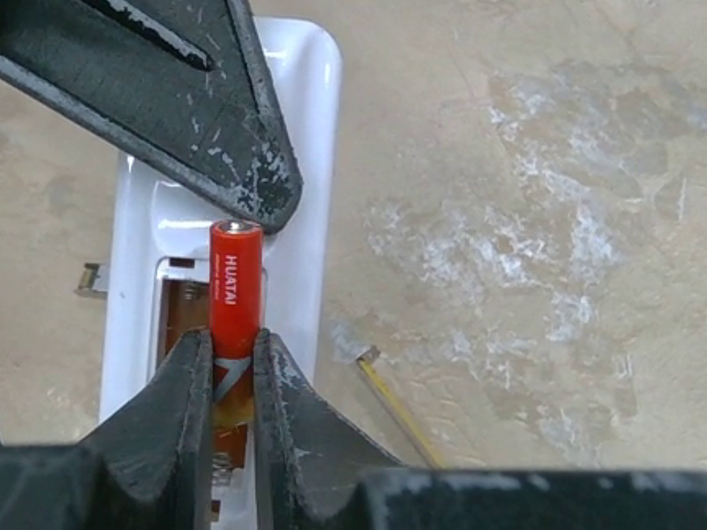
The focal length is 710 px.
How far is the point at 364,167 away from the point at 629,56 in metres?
0.123

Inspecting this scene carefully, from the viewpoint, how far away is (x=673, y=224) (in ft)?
0.940

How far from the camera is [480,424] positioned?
10.33 inches

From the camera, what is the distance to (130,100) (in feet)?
0.447

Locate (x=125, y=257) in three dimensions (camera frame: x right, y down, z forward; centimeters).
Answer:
(-5.1, -0.2, 15.2)

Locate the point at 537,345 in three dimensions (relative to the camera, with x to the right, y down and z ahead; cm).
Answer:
(6.5, 2.9, 27.2)

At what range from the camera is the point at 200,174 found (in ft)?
0.458

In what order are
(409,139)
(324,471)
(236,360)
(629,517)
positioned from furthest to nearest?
1. (409,139)
2. (236,360)
3. (324,471)
4. (629,517)

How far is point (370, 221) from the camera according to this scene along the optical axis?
30.3 cm

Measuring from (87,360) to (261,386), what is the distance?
0.684 feet

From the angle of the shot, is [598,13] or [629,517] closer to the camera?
[629,517]

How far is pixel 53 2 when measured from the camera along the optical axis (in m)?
0.132

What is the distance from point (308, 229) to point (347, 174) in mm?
165

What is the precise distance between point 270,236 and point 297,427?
0.214 ft

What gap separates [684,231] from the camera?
28.5 centimetres

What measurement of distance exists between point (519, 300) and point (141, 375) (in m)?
0.168

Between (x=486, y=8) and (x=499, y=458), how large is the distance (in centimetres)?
20.8

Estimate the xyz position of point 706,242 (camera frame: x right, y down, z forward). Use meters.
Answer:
(0.128, -0.009, 0.282)

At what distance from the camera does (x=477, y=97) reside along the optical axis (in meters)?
0.323

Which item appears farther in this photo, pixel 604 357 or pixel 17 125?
pixel 17 125

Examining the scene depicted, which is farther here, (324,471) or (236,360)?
(236,360)

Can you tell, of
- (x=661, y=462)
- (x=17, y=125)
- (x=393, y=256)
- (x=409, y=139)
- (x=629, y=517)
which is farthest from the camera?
(x=17, y=125)

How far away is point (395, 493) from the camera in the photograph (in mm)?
34
